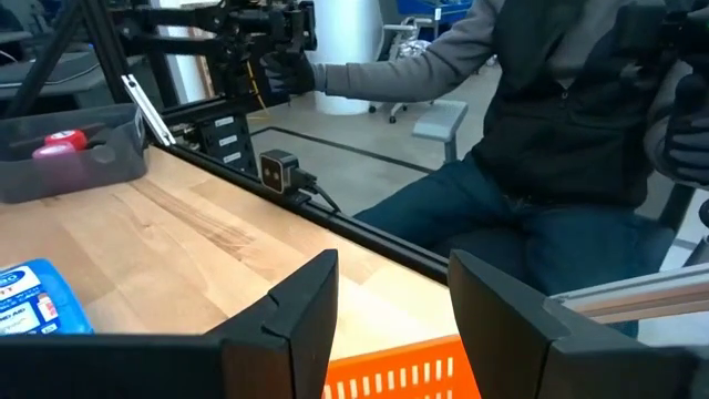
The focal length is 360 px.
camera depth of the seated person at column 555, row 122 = 56.6 cm
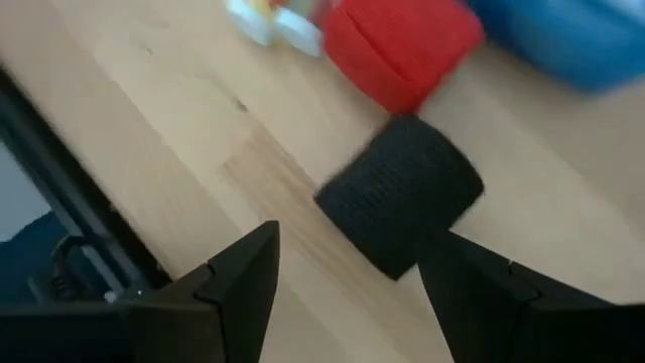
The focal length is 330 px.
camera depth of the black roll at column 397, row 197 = 12.4 cm
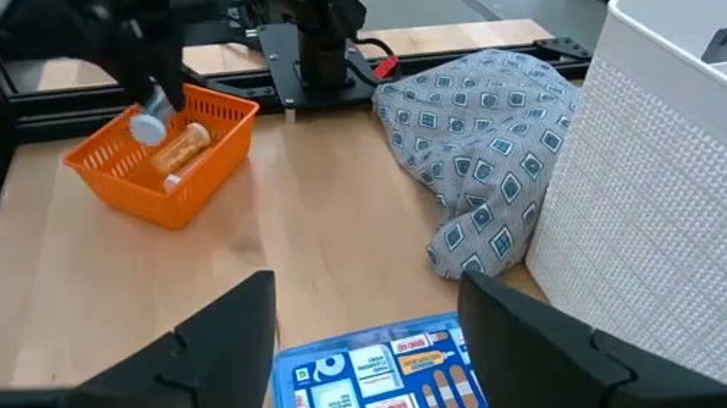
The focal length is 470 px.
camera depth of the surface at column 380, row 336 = 30.6 cm
